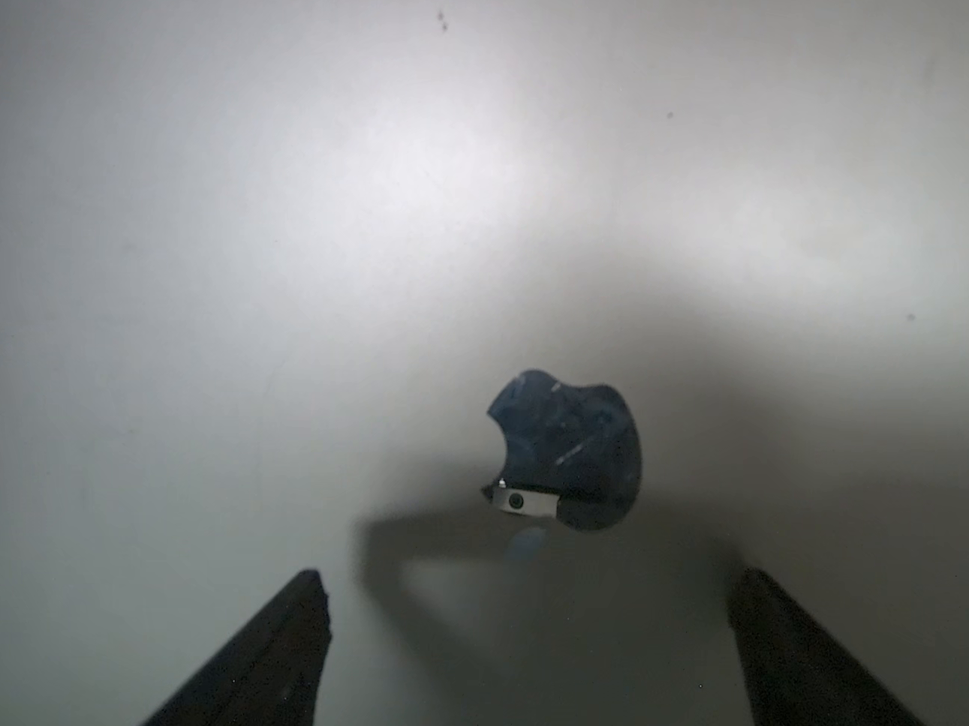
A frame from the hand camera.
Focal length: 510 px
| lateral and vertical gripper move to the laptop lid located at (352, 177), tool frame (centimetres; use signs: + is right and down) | -3, -7 |
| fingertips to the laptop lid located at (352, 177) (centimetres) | 8 |
